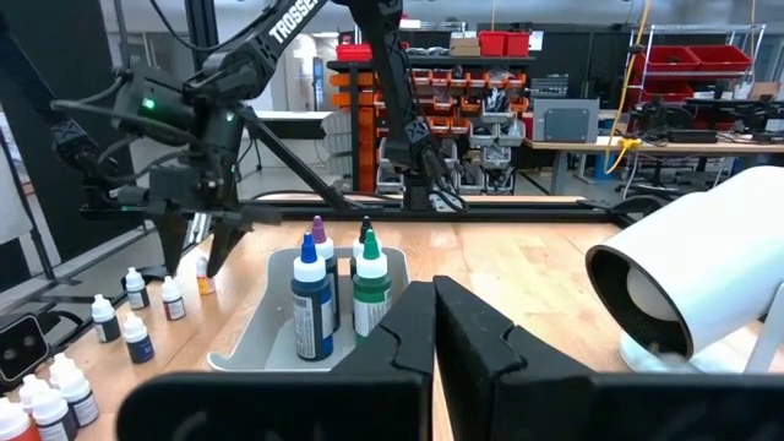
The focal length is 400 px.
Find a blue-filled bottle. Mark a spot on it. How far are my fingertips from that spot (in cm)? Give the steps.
Where the fingertips would meet: pixel (432, 289), depth ≈ 10.9 cm
Blue-filled bottle: pixel (311, 293), depth ≈ 34.1 cm
Ahead = object depth - fingertip depth = 34.1 - 10.9 = 23.2 cm
Right of the fingertips ≈ -8.1 cm
Down from the fingertips ≈ 4.3 cm
Straight-line distance = sqrt(ahead^2 + right^2 + down^2) = sqrt(23.2^2 + (-8.1)^2 + 4.3^2) = 24.9 cm
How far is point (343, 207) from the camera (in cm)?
73.3
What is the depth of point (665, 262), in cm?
28.2
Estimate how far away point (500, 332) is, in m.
0.072
